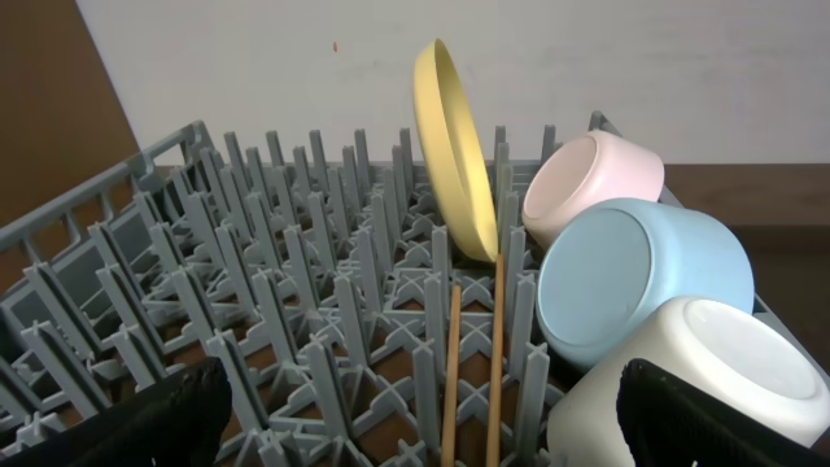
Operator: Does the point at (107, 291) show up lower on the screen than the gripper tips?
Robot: No
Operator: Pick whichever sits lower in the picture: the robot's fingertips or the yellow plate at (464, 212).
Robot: The robot's fingertips
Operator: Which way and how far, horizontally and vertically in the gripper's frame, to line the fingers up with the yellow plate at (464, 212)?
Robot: Right by 3.2 cm, down by 3.9 cm
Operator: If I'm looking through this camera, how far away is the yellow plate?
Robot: Around 28.4 cm
